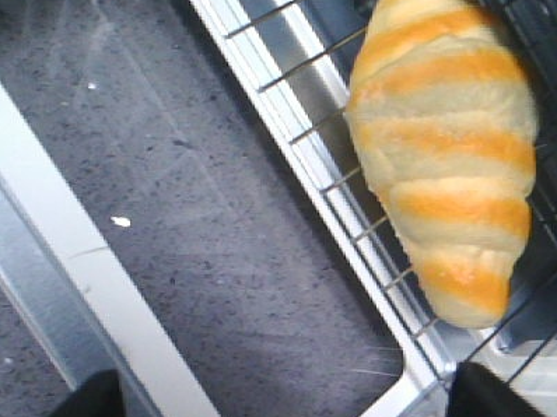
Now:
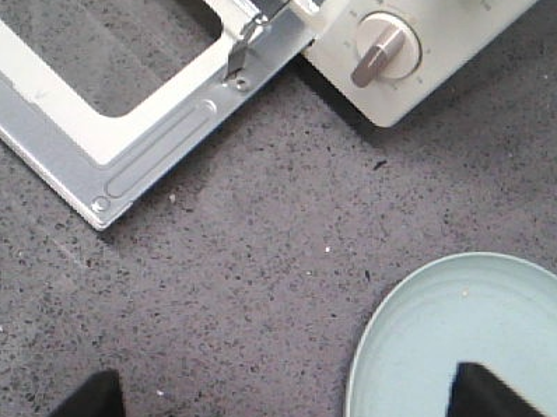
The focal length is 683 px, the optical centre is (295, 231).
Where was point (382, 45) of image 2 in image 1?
out of view
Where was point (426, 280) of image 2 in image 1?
out of view
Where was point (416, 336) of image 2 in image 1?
out of view
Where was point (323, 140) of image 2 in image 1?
out of view
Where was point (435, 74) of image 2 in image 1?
out of view
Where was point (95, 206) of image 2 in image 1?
out of view
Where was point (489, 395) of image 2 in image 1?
on the gripper
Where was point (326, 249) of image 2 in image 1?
out of view
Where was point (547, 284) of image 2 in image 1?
out of view
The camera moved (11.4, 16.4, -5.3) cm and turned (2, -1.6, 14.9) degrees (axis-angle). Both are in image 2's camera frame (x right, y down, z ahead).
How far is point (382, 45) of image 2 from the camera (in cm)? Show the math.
In image 1: out of view, so can't triangulate
Estimated depth ≈ 33.2 cm
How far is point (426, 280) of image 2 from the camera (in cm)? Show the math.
In image 1: out of view, so can't triangulate
Estimated depth ≈ 38.9 cm
